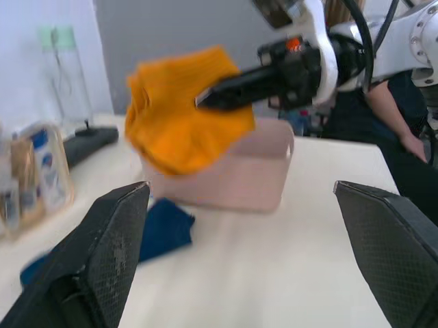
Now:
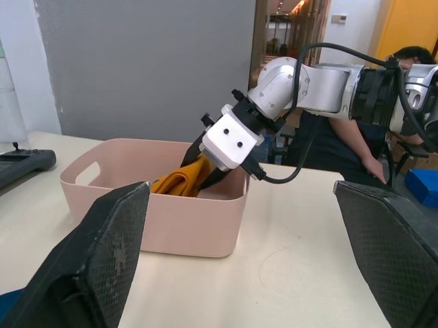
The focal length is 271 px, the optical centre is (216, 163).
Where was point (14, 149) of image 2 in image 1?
[85, 126]
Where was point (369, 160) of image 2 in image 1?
[408, 138]
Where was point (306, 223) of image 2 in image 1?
hidden
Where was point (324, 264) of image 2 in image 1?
hidden
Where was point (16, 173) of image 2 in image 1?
[90, 146]
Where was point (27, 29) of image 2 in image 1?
[87, 21]
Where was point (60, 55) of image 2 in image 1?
[114, 43]
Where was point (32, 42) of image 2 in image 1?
[91, 32]
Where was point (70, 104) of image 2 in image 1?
[122, 88]
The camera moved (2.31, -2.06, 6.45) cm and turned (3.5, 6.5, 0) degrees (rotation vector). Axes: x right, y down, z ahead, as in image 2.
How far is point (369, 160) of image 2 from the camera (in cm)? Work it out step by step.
In image 1: (408, 138)
Lens distortion: small
Corrected for the turn = (408, 138) rotated by (-3.5, -6.5, 0) degrees = (365, 156)
Disparity in x = 365 - 369 = -4 px, too small to triangulate
Depth by eye ≈ 110.3 cm
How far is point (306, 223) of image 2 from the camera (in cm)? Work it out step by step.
In image 1: hidden, so can't triangulate
Depth by eye ≈ 41.5 cm
